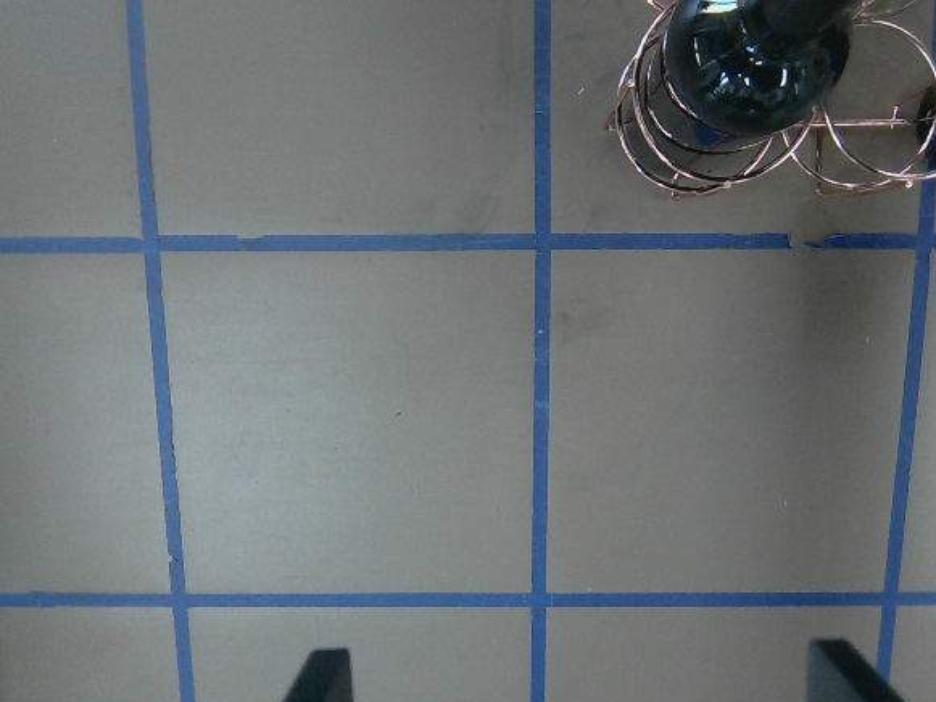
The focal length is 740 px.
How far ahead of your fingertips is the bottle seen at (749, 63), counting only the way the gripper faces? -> 5.2 in
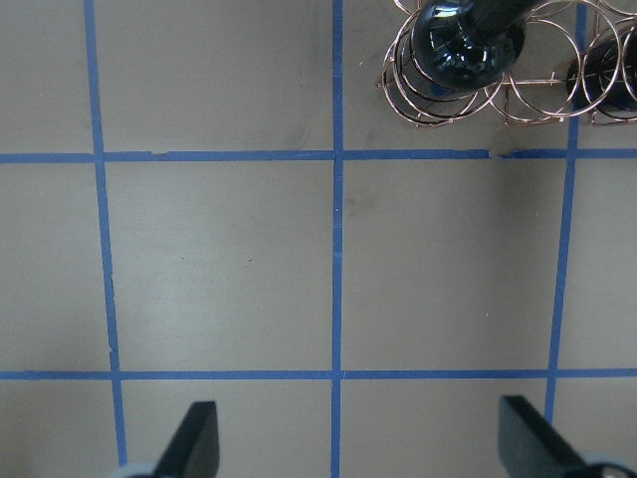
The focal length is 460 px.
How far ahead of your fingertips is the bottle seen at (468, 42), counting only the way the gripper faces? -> 5.2 in
